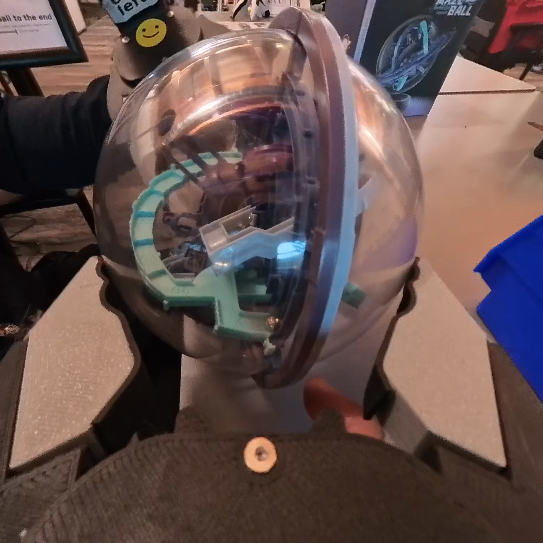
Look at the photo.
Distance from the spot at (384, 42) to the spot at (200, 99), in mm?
457 mm
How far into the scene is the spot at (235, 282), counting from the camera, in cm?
8.9 cm
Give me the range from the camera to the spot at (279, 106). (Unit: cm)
8.4 cm
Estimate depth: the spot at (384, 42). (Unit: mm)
400 mm
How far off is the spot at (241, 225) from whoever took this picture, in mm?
86 mm
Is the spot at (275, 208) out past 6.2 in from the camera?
No
